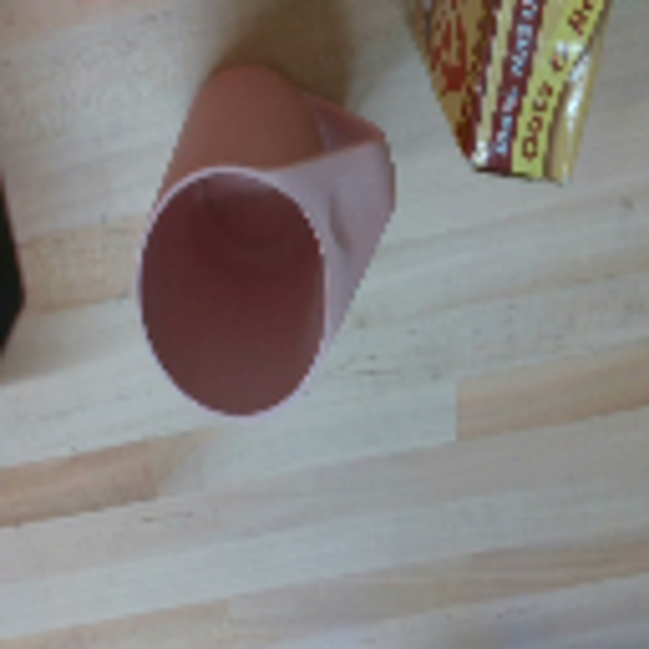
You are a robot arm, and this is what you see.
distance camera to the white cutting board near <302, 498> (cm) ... no white cutting board in this image
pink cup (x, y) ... <250, 276>
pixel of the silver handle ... not in the image
